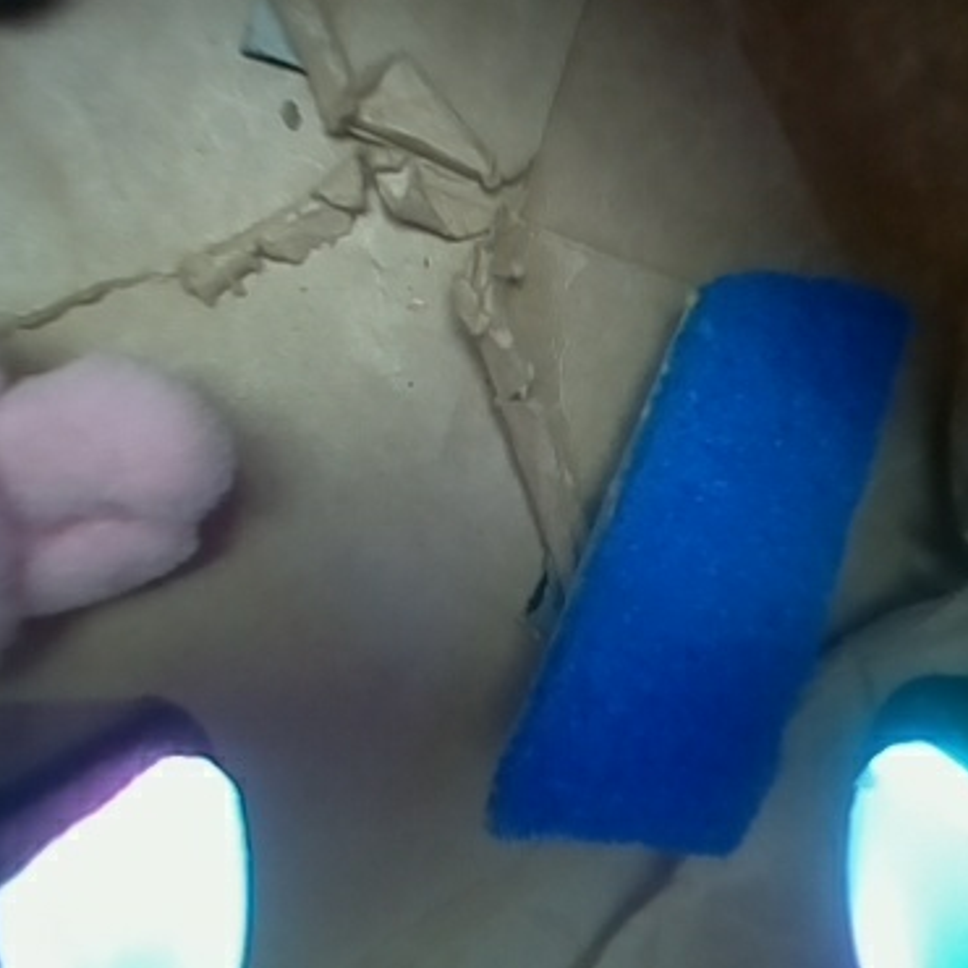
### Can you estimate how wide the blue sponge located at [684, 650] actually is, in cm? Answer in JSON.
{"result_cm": 3}

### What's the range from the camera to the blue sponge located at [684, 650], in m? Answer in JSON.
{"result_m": 0.10}

